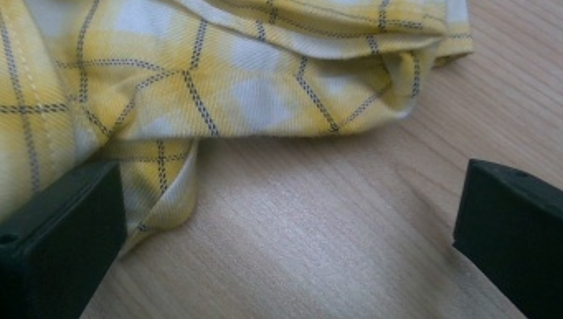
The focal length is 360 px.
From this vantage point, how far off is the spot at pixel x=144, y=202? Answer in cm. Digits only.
8.5
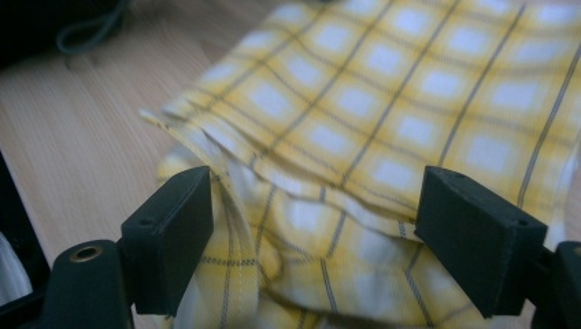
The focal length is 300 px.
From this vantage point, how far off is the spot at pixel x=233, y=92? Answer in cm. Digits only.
17.0
